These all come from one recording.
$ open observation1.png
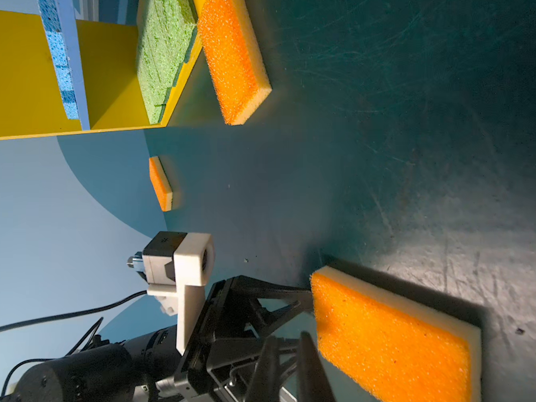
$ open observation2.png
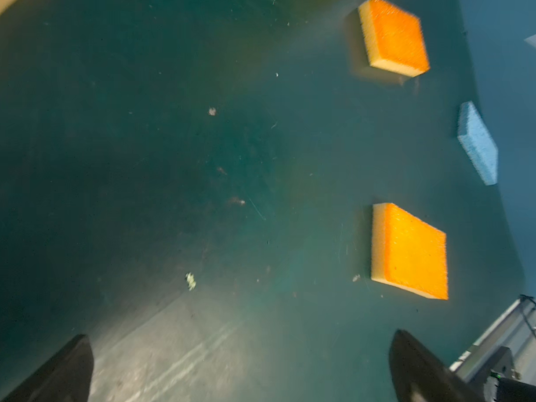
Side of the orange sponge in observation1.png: right.
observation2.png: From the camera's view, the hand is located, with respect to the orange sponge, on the left.
